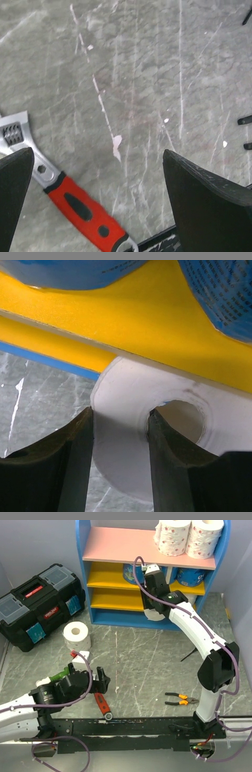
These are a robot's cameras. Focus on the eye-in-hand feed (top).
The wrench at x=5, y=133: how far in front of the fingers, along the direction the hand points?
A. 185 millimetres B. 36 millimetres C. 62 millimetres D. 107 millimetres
C
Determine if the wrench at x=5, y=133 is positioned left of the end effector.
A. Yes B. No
A
